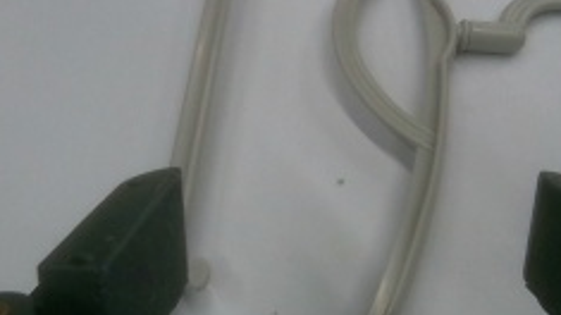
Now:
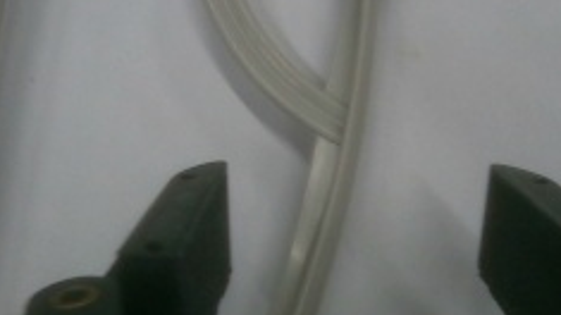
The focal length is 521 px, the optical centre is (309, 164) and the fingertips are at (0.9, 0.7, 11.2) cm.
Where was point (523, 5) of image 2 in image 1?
[537, 85]
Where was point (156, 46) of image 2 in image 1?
[306, 98]
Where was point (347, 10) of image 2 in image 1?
[429, 82]
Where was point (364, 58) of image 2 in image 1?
[443, 106]
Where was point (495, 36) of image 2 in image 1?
[521, 103]
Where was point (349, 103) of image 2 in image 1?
[437, 130]
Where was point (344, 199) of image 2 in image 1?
[434, 196]
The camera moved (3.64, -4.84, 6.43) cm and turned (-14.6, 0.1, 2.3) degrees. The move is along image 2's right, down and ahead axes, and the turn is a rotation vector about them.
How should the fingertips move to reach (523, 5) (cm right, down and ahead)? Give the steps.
Match in image 1: (537, 85)
Lens distortion: small
Corrected for the turn = (537, 85) rotated by (14.6, -0.1, -2.3) degrees = (547, -70)
Parallax in y = -70 - 5 = -75 px
Pixels from centre = -70 - 164 = -234 px
Depth = (focal length * move down - pixels from centre * move ahead) / parallax = (521 * (-4.84) - (-234) * 6.43) / (-75) = (-2521.64 - (-1504.62)) / (-75) = -1017.02 / (-75) = 13.6 cm
Right of the camera = (x - centre x) * depth / focal length = (523 - 309) * 13.6 / 521 = 5.6 cm
Down from the camera = (y - centre y) * depth / focal length = (5 - 164) * 13.6 / 521 = -4.2 cm
Offset = (right, down, depth) - fingertips = (5.6, -4.2, 13.6) - (0.9, 0.7, 11.2) = (4.7, -4.9, 2.4) cm
If I closed now, would that point be between the fingertips? no
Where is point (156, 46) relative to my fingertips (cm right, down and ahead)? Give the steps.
Match in image 1: (306, 98)
Lens distortion: small
Corrected for the turn = (306, 98) rotated by (14.6, -0.1, -2.3) degrees = (299, -44)
Parallax in x = 299 - 156 = 143 px
Pixels from centre = 299 - 309 = -10 px
Depth = (focal length * move right - pixels from centre * move ahead) / parallax = (521 * 3.64 - (-10) * 6.43) / 143 = (1896.44 - (-64.3)) / 143 = 1960.74 / 143 = 13.7 cm
Right of the camera = (x - centre x) * depth / focal length = (156 - 309) * 13.7 / 521 = -4.0 cm
Down from the camera = (y - centre y) * depth / focal length = (46 - 164) * 13.7 / 521 = -3.1 cm
Offset = (right, down, depth) - fingertips = (-4.0, -3.1, 13.7) - (0.9, 0.7, 11.2) = (-4.9, -3.8, 2.5) cm
If I closed now, would that point be between the fingertips? no
